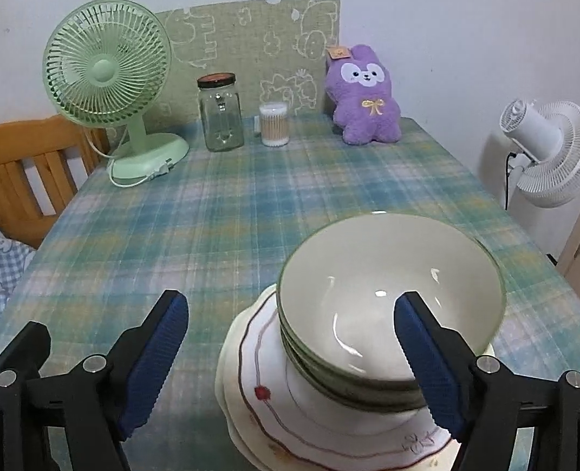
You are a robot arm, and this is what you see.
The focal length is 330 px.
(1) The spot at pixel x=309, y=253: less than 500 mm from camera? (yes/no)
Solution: yes
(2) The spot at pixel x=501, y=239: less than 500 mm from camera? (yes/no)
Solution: yes
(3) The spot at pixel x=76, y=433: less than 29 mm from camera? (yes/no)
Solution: no
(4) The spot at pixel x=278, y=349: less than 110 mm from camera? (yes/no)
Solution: no
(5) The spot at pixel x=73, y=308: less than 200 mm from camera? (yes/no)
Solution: no
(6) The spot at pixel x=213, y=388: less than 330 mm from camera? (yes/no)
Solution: yes
